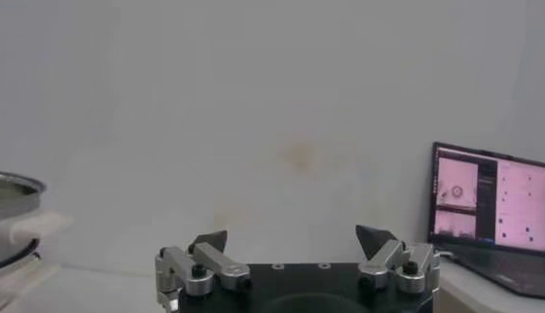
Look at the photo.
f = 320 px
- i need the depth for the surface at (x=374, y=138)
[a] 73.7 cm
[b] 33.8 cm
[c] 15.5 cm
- a
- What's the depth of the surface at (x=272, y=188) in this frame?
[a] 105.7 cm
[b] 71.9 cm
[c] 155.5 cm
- b
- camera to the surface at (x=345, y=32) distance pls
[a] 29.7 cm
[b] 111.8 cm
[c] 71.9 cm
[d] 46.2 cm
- c
